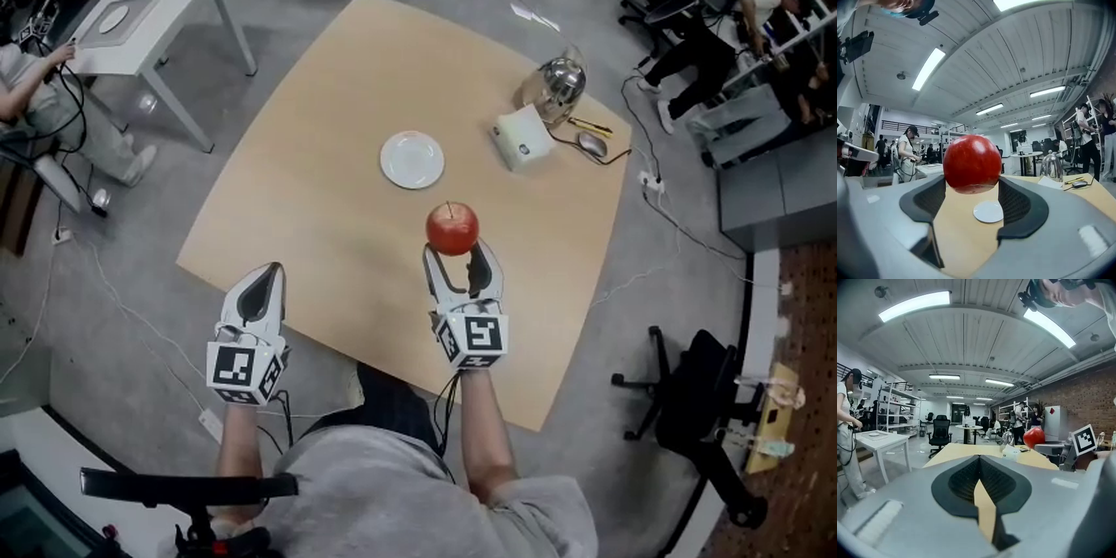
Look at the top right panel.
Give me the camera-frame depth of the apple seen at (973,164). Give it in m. 0.074 m from the camera.
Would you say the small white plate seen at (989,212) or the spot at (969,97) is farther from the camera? The spot at (969,97) is the farther one.
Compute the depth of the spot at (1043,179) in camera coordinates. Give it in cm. Its depth is about 34.1 cm.
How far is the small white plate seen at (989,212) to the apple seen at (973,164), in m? About 0.377 m apart.
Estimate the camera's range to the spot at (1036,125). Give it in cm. Maybe 434.6 cm.
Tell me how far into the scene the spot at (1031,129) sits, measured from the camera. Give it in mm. The camera is 4605 mm from the spot at (1031,129).
